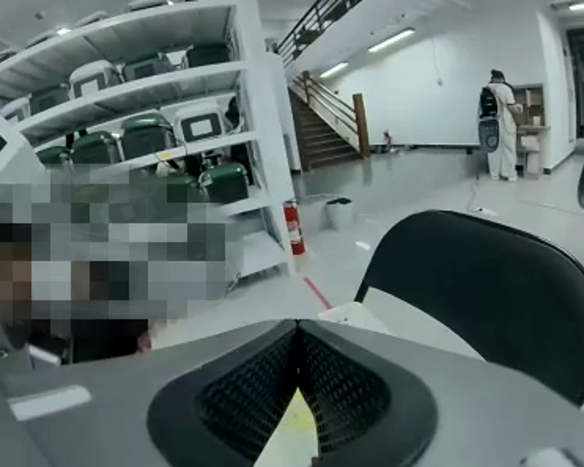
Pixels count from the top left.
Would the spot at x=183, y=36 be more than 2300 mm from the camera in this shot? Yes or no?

No

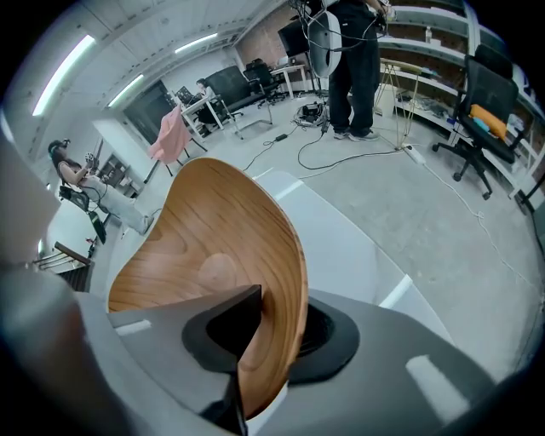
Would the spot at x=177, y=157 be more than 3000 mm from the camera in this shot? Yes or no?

No

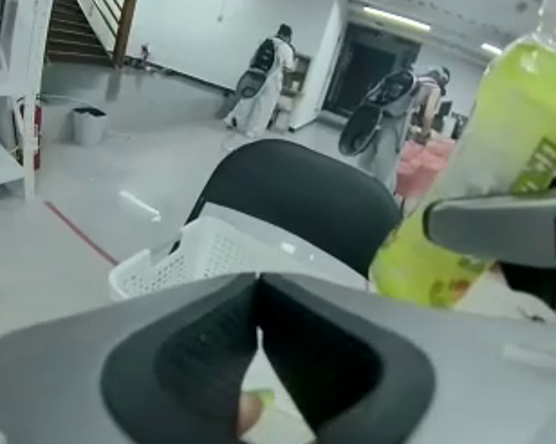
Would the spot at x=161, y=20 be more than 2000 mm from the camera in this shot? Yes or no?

Yes

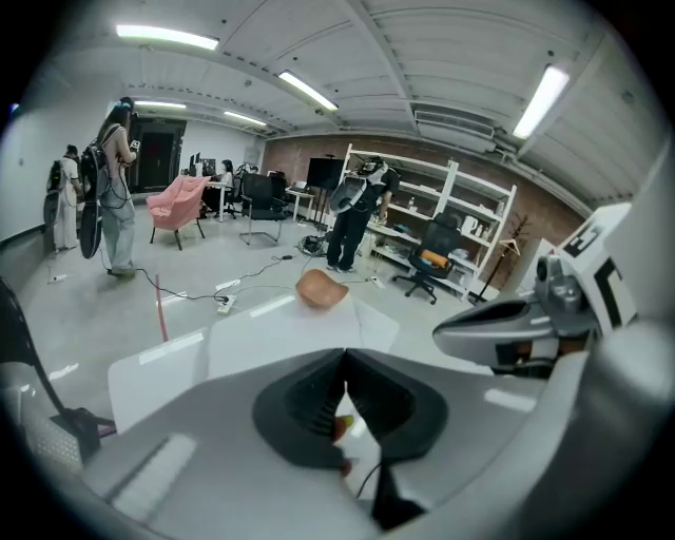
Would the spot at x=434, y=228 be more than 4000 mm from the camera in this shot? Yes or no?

No

